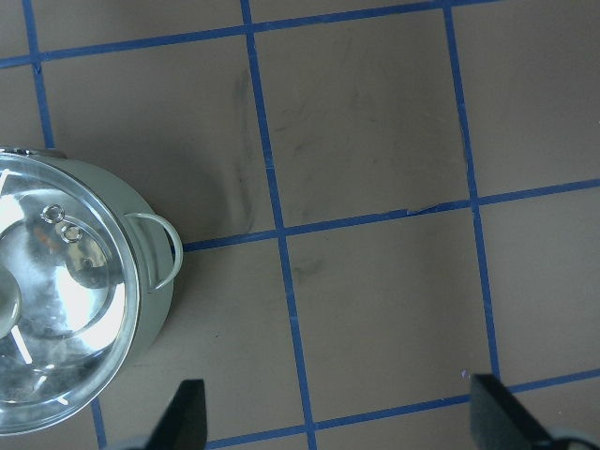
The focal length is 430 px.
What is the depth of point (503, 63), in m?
0.519
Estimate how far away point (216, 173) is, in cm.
50.2
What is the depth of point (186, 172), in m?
0.500
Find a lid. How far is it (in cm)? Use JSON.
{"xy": [69, 295], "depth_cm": 41.7}
